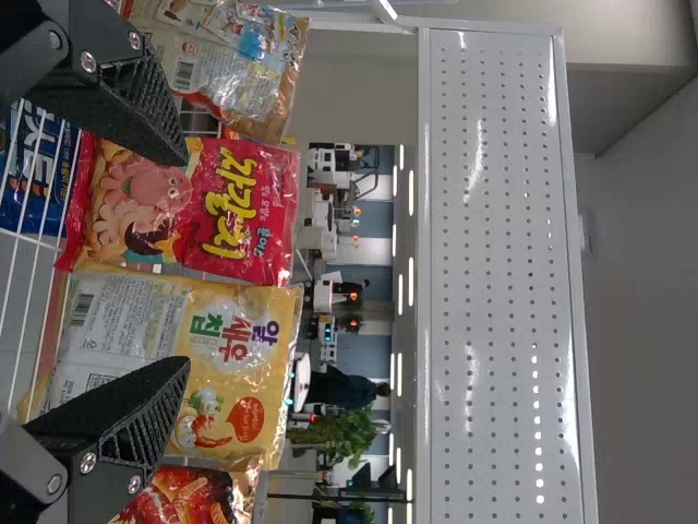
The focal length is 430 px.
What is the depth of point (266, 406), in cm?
43.0
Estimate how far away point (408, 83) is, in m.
2.074
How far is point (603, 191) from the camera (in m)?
2.383
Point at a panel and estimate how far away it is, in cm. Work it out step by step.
Pixel: (502, 274)
Opposite edges: (419, 275), (581, 273)
Span in pixels = √((581 − 419)² + (275 − 273)²) = 162 px
Real span ≈ 18.7 cm
Depth = focal length × real span / span in pixels = 430 × 18.7 / 162 = 49.6 cm
